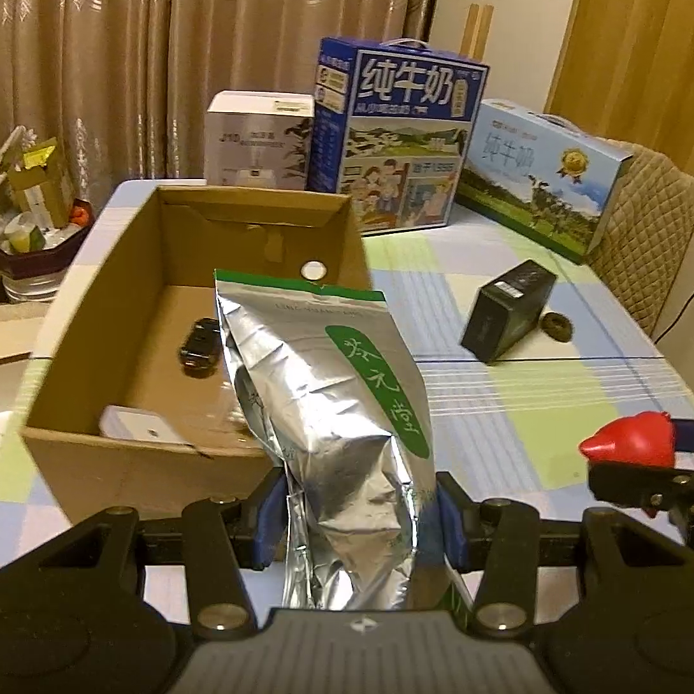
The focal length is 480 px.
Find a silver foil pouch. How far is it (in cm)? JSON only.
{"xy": [327, 382], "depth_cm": 14.4}
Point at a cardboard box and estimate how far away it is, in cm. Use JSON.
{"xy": [394, 109], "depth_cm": 55.5}
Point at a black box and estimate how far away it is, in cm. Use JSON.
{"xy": [508, 304], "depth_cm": 46.9}
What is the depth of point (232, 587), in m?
0.067
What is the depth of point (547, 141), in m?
0.676
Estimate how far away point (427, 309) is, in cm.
57.9
